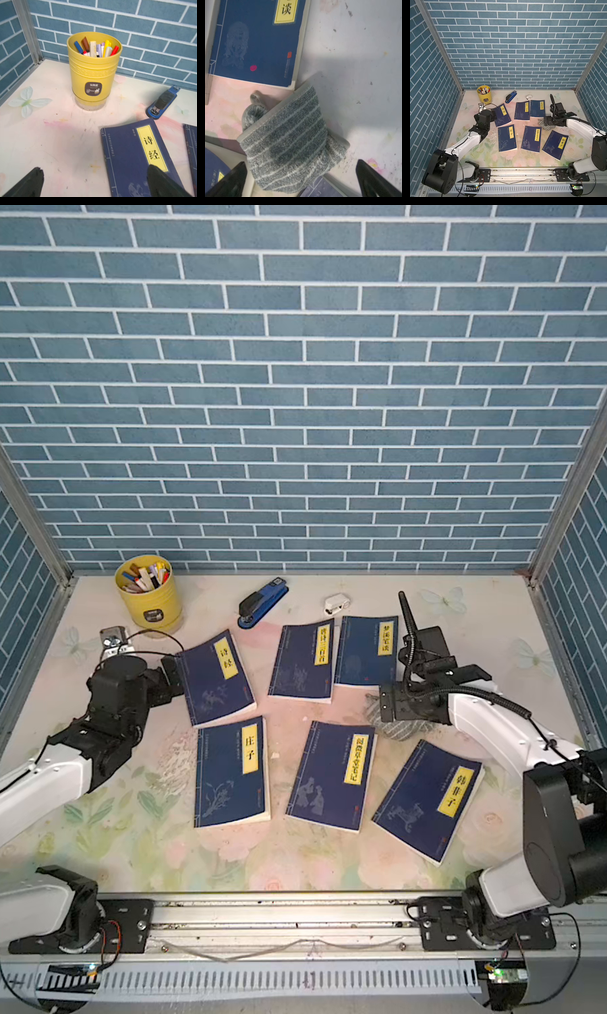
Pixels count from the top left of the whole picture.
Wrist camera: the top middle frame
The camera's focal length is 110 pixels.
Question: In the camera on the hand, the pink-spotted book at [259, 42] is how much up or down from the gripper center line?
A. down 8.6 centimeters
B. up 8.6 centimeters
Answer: B

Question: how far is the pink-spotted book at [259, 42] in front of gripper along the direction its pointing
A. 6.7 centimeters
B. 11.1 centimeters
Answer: B

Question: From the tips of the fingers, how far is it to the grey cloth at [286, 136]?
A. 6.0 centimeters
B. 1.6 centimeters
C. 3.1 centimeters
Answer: C

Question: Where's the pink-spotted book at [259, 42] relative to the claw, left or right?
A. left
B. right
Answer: A

